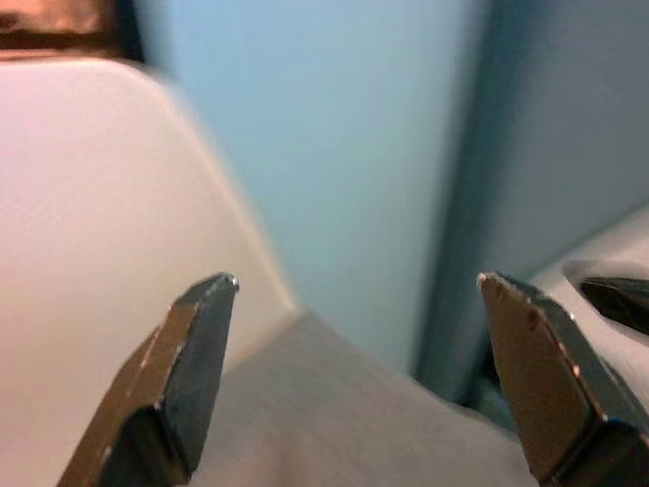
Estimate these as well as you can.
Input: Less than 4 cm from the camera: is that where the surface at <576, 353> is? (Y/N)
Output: N
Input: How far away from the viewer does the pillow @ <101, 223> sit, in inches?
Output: 10.7
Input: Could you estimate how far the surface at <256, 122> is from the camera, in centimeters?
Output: 34.8
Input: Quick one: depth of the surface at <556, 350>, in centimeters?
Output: 7.5
